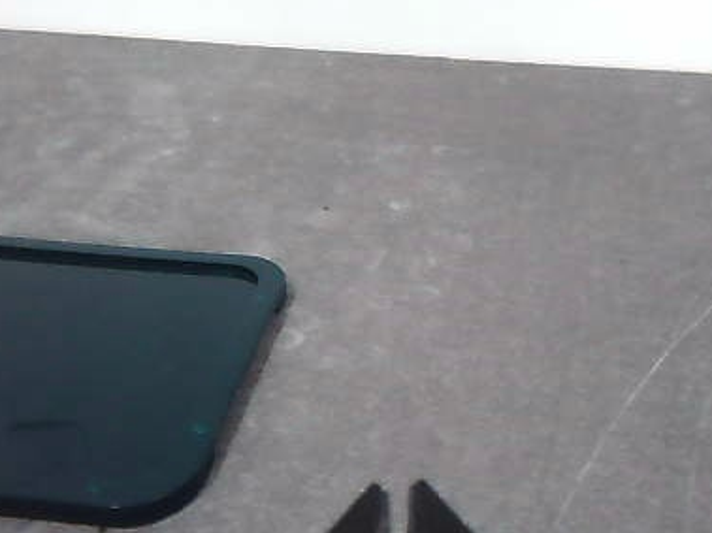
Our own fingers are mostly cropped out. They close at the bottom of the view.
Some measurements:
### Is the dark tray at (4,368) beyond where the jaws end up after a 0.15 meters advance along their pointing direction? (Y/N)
Y.

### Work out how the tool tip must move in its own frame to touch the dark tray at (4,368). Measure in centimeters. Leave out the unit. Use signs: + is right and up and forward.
-15.2, -7.0, 19.8

